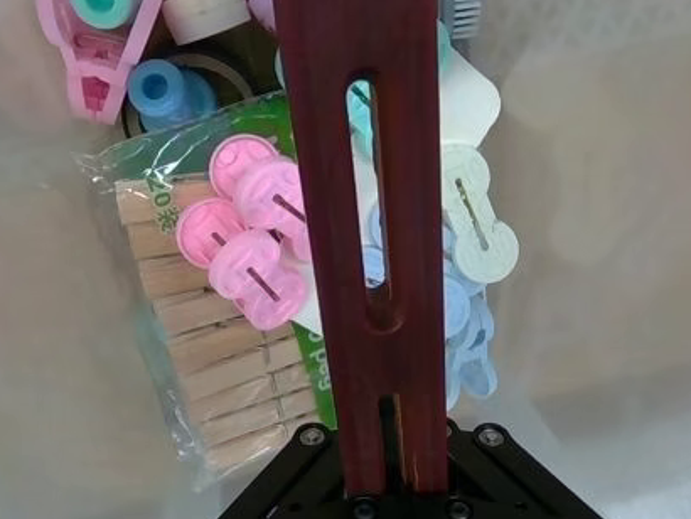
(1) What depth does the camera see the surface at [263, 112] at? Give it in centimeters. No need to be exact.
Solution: About 23 centimeters.
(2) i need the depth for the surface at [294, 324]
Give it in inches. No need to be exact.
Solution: About 10 inches.
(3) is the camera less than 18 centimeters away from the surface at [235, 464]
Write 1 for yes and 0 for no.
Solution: 0
